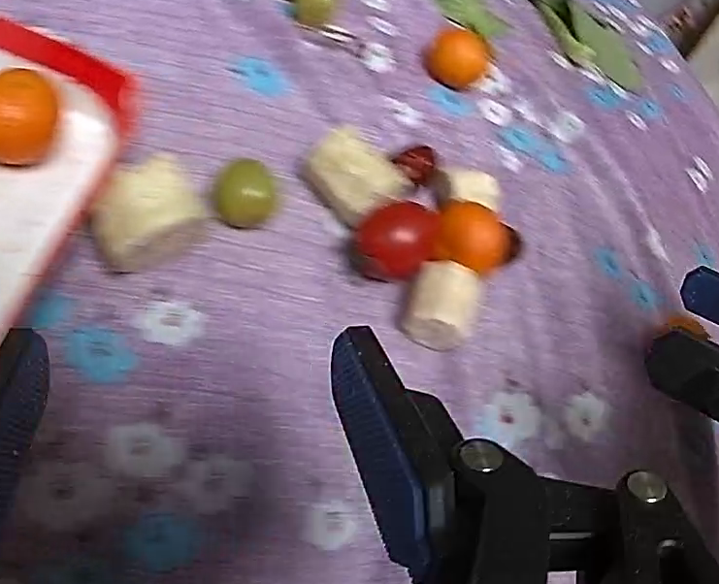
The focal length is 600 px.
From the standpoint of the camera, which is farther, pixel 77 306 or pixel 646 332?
pixel 646 332

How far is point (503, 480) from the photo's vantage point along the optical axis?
0.082 meters

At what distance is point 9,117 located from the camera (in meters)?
0.165

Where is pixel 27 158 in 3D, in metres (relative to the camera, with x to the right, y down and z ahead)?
(-0.112, -0.044, 0.178)

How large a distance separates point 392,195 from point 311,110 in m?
0.073

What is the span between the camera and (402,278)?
227 millimetres

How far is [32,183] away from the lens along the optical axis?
0.184m

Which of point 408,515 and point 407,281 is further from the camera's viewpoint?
point 407,281

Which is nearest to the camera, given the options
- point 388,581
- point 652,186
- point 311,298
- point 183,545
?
point 183,545

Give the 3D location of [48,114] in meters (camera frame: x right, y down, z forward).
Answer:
(-0.104, -0.059, 0.174)

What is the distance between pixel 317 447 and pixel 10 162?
14.2 cm

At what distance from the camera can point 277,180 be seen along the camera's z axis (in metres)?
0.218

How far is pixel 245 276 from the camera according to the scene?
0.210 metres

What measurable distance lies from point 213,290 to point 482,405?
0.111 meters

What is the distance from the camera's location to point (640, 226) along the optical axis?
0.329 m

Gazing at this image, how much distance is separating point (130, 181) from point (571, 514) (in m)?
0.153

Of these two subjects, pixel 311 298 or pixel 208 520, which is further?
pixel 311 298

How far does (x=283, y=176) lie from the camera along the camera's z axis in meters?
0.242

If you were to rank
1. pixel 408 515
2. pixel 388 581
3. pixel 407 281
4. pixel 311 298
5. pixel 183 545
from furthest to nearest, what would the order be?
pixel 407 281 > pixel 311 298 > pixel 388 581 > pixel 183 545 > pixel 408 515

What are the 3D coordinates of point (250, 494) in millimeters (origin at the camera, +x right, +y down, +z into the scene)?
(-30, 62, 173)

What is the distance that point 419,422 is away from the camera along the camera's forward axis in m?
0.094

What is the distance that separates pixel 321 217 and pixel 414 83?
0.120 m

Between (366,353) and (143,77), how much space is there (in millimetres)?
189
